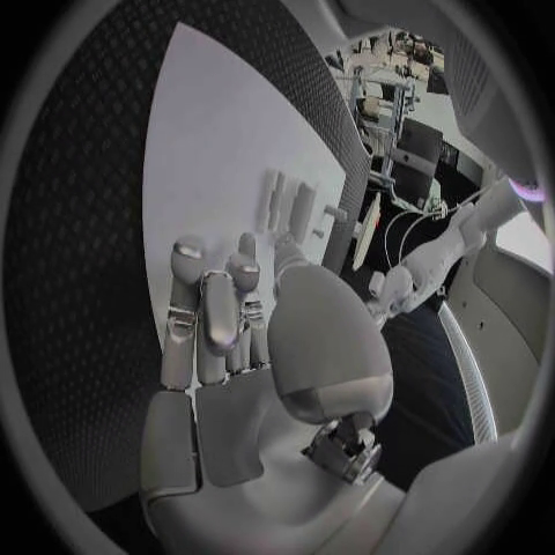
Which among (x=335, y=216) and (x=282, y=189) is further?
(x=335, y=216)

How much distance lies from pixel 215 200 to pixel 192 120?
54 mm

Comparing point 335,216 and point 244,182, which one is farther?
point 335,216

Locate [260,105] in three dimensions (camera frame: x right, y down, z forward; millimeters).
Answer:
(-12, -124, 108)

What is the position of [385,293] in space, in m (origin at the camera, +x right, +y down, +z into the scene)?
(0.293, 0.034, 0.344)

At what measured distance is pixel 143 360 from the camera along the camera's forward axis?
111 millimetres

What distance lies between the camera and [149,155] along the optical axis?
65mm

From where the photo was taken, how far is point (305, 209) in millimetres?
181

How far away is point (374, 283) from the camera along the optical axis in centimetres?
35.9

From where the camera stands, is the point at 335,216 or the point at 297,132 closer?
the point at 297,132

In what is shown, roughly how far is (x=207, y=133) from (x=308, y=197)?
0.406ft

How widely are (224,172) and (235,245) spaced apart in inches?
2.27

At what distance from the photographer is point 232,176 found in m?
0.120

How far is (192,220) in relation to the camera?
0.352 ft

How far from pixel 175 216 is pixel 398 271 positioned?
1.542ft

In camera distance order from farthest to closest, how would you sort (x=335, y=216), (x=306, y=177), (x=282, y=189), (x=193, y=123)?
(x=335, y=216)
(x=306, y=177)
(x=282, y=189)
(x=193, y=123)

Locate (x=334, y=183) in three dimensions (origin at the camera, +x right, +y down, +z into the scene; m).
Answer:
(0.129, -0.159, 0.291)

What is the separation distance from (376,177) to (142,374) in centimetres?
149.2

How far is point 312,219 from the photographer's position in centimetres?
25.8

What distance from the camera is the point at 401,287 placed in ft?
1.048

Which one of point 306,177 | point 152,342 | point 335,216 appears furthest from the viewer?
point 335,216

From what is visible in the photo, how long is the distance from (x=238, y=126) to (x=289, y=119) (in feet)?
0.235

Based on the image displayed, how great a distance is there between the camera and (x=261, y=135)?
12.3cm
